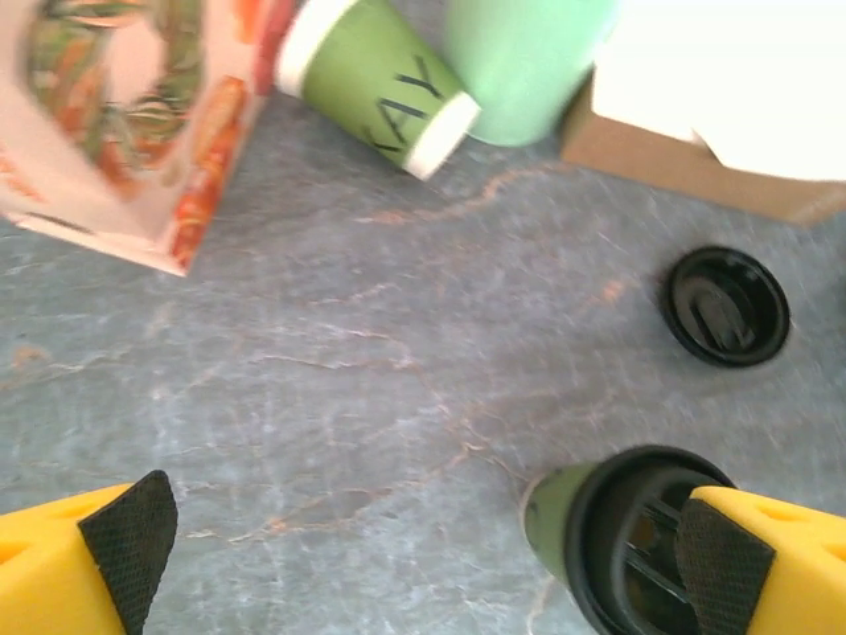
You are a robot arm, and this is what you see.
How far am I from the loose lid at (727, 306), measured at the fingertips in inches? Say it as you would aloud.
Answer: fourteen inches
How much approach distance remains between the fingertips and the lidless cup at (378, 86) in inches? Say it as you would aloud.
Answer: eleven inches
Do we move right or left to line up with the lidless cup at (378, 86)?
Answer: left
